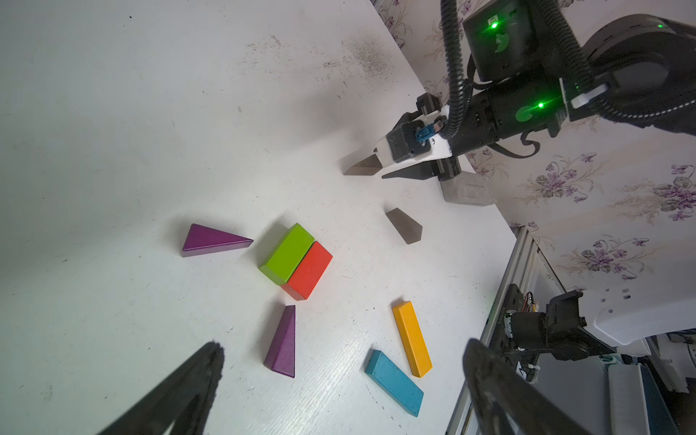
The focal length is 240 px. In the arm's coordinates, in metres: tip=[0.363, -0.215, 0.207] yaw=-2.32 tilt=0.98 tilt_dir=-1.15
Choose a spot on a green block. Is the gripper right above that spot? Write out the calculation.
Green block: pixel (281, 263)
Going straight down, the gripper lands at: (249, 336)
Offset right in the picture: about 0.019 m
Offset up in the picture: about 0.068 m
Picture right, in the arm's axes = (cos(yaw), sin(yaw)) = (cos(-2.32), sin(-2.32)) = (-0.681, -0.732)
Picture up, in the arm's axes = (-sin(yaw), cos(yaw)) = (0.732, -0.681)
Move = offset right * picture right + offset up * picture up = 0.019 * (-0.681, -0.732) + 0.068 * (0.732, -0.681) = (0.037, -0.060) m
Goal = tip + move = (0.363, -0.215) + (0.037, -0.060) = (0.400, -0.275) m
Distance to move = sqrt(0.037^2 + (-0.060)^2) = 0.070 m
Lined up (within 0.02 m)? 0.070 >= 0.02, so no
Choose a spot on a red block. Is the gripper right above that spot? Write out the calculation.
Red block: pixel (313, 266)
Going straight down, the gripper lands at: (249, 336)
Offset right in the picture: about 0.056 m
Offset up in the picture: about 0.069 m
Picture right, in the arm's axes = (cos(yaw), sin(yaw)) = (cos(-2.32), sin(-2.32)) = (-0.681, -0.732)
Picture up, in the arm's axes = (-sin(yaw), cos(yaw)) = (0.732, -0.681)
Move = offset right * picture right + offset up * picture up = 0.056 * (-0.681, -0.732) + 0.069 * (0.732, -0.681) = (0.012, -0.088) m
Goal = tip + move = (0.363, -0.215) + (0.012, -0.088) = (0.375, -0.303) m
Distance to move = sqrt(0.012^2 + (-0.088)^2) = 0.089 m
Lined up (within 0.02 m)? 0.089 >= 0.02, so no
